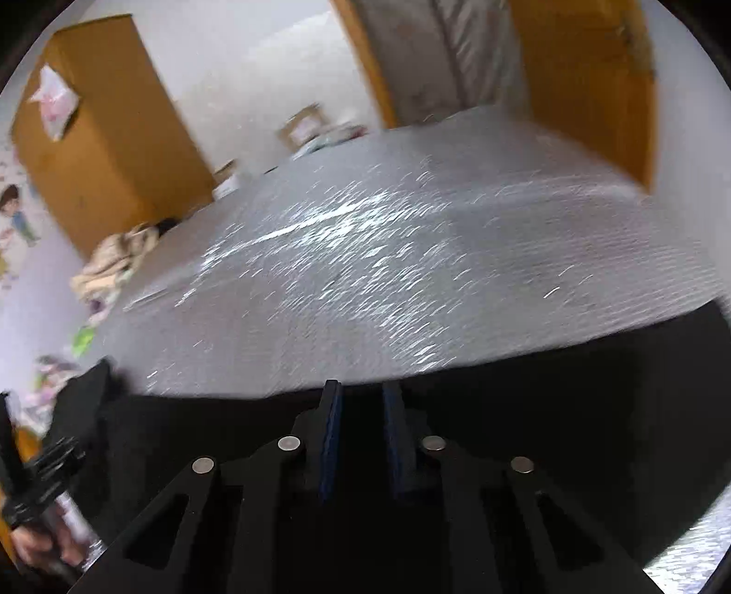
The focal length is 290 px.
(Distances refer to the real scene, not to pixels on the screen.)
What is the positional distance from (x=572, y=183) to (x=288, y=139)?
3.999 ft

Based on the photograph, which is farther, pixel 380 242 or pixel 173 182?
pixel 173 182

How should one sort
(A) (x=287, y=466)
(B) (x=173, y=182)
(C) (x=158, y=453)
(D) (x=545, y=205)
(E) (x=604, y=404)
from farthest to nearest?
(B) (x=173, y=182) → (D) (x=545, y=205) → (C) (x=158, y=453) → (E) (x=604, y=404) → (A) (x=287, y=466)

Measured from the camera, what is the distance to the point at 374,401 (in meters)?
0.14

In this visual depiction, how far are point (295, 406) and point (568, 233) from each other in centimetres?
22.9

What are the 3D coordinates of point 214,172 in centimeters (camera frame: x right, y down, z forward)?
(-85.2, -71.7, 135.4)

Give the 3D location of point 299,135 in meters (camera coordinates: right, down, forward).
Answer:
(-0.286, -0.716, 1.096)

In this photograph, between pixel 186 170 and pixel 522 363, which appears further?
pixel 186 170

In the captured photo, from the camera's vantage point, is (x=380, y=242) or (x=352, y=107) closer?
(x=380, y=242)

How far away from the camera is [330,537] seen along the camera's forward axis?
9.5 centimetres

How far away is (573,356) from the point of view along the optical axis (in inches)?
4.66

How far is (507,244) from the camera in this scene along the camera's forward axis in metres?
0.19

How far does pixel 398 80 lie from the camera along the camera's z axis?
1.18m

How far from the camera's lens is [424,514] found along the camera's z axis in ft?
0.31

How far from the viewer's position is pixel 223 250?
0.35m

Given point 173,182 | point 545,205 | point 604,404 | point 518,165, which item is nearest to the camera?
point 604,404

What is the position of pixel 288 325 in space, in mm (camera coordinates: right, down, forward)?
(-56, 21, 204)

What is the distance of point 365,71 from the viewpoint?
0.98m

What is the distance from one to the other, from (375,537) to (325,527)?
0.02m

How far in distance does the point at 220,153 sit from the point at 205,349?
4.937ft

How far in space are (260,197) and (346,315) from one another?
37.1 centimetres

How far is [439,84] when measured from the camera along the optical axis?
3.887 ft

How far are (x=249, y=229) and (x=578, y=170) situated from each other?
423mm
